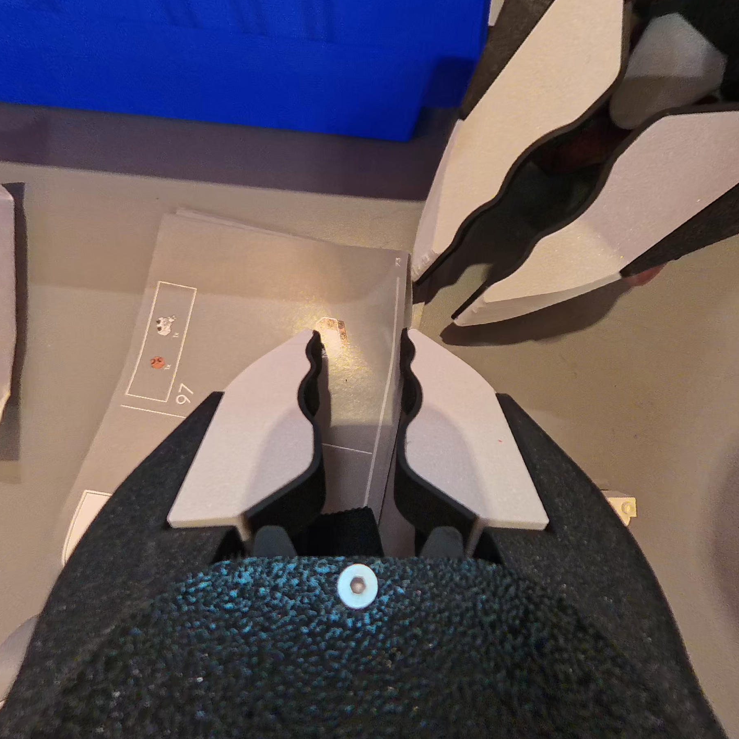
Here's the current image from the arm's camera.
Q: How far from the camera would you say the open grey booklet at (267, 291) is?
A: roughly 157 millimetres
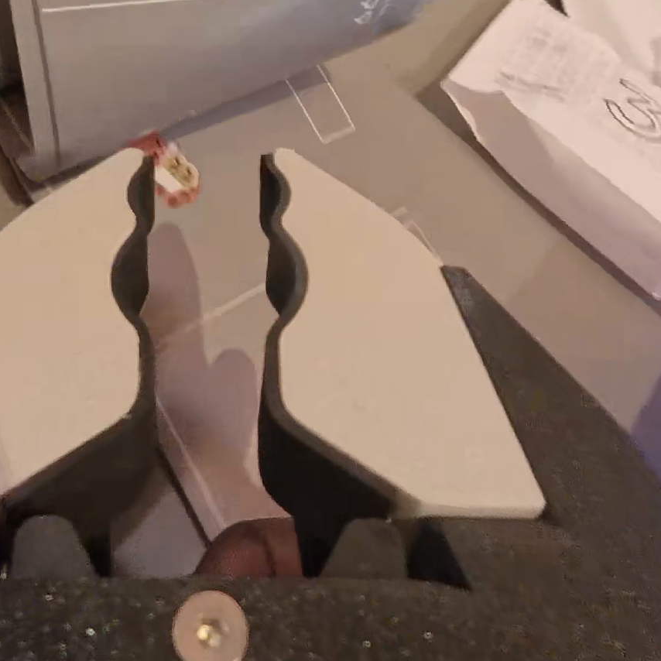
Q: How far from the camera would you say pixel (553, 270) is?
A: roughly 264 millimetres
